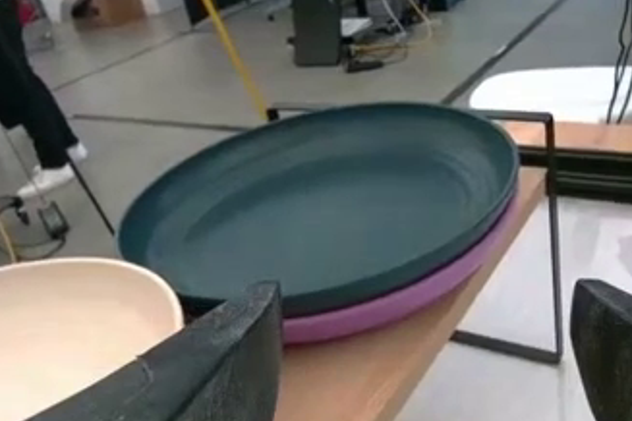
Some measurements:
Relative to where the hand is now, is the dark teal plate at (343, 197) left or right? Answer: Left.
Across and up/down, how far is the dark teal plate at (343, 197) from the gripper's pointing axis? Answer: Left 1.1 inches; down 2.2 inches.
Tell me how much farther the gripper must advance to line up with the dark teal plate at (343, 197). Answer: Approx. 9.0 inches.
